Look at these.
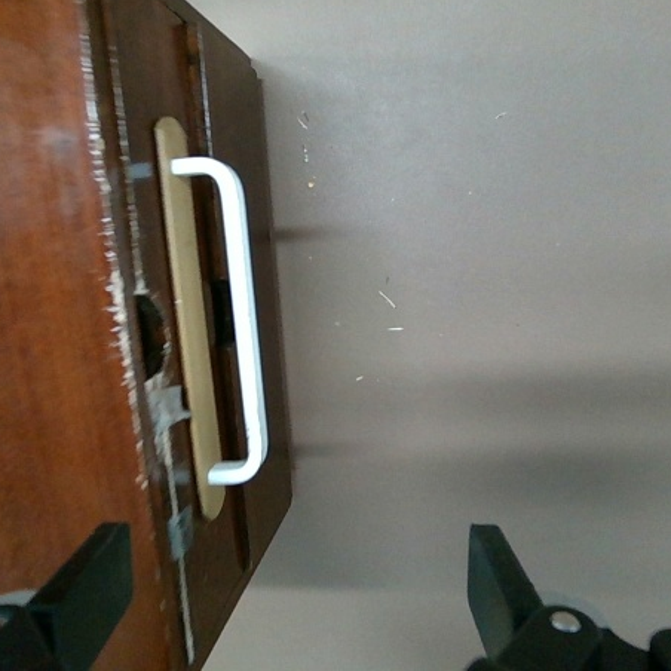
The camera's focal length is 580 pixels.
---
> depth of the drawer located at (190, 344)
11.1 in
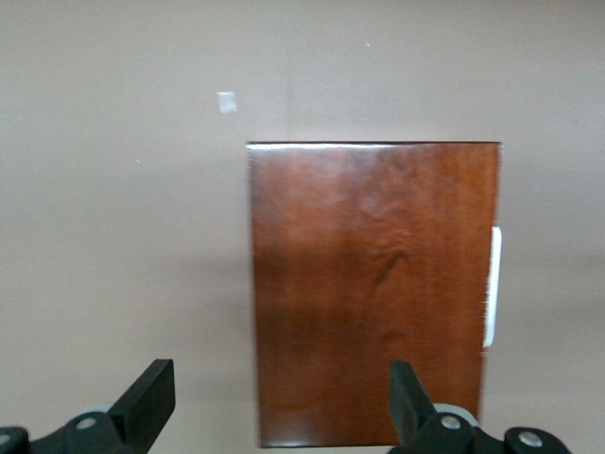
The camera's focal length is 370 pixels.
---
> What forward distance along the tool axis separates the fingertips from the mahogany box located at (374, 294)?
8.8 in
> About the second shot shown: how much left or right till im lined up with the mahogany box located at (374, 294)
right by 3.3 in
